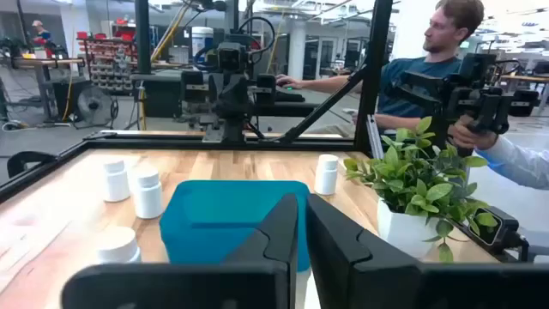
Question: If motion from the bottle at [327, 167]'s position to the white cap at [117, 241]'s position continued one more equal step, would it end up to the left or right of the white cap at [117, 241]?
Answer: Left.

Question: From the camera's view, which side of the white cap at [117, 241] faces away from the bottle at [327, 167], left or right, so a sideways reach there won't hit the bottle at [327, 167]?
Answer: Left.

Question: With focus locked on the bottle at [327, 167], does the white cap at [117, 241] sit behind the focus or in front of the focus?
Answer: In front of the focus.

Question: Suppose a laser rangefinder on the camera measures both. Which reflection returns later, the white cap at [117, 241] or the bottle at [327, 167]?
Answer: The bottle.

